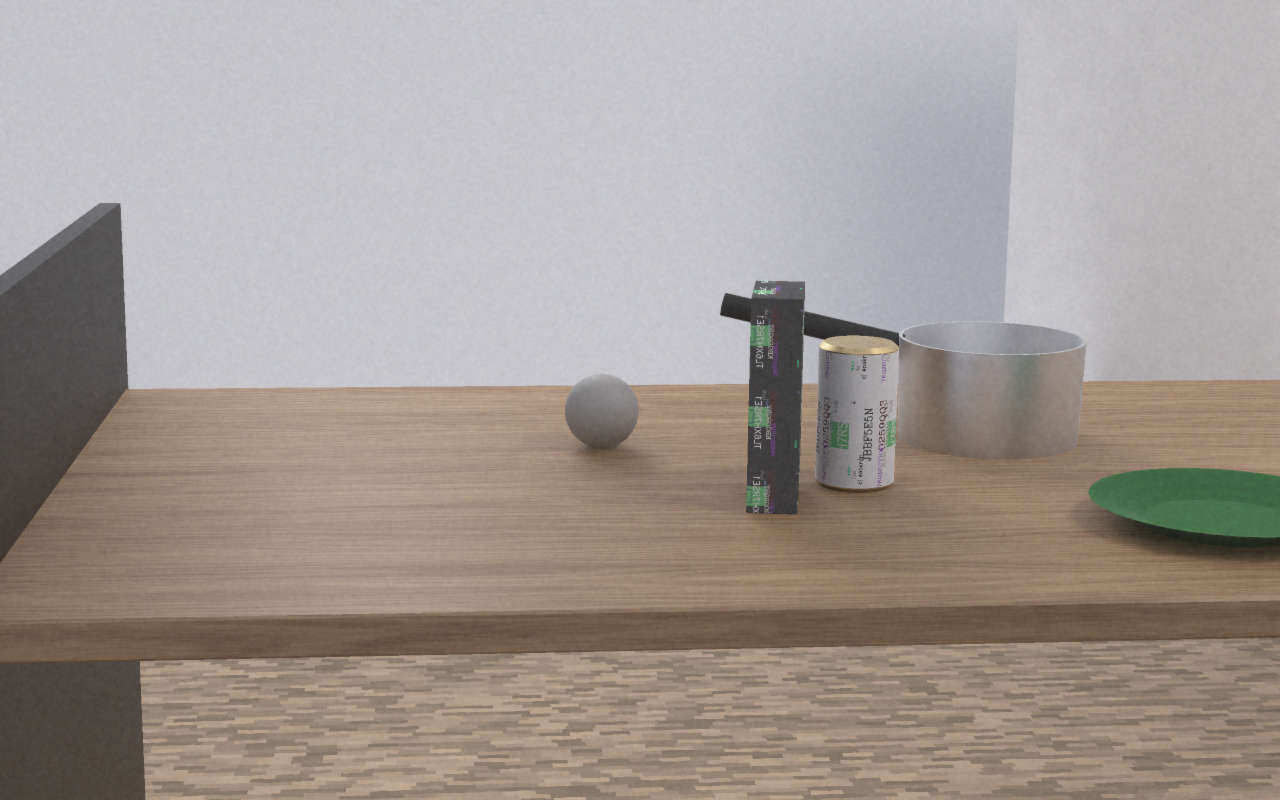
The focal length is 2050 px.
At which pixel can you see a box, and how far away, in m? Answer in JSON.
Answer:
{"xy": [775, 397], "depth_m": 1.609}

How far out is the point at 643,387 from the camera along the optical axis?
2104mm

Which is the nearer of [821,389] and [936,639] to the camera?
[936,639]

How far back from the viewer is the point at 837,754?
11.478 feet

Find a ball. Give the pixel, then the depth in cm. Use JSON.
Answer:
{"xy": [601, 410], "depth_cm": 180.5}

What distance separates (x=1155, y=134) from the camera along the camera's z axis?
6.124 meters

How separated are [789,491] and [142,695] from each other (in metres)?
2.396

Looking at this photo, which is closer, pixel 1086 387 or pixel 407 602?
pixel 407 602

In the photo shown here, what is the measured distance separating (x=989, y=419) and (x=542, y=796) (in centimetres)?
169.0

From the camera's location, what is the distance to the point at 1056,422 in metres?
1.826

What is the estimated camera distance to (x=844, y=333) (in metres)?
1.892

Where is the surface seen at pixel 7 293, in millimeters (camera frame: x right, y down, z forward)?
(-466, -78, 1506)

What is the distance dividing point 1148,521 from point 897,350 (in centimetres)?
24.6

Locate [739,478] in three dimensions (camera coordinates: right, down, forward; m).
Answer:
(0.085, 0.067, 1.740)

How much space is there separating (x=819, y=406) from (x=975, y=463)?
0.184 m

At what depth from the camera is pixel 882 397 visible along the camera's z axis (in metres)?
1.680

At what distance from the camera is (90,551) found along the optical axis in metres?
1.505

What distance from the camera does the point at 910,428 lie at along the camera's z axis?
1.862m

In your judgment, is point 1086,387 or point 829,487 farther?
point 1086,387
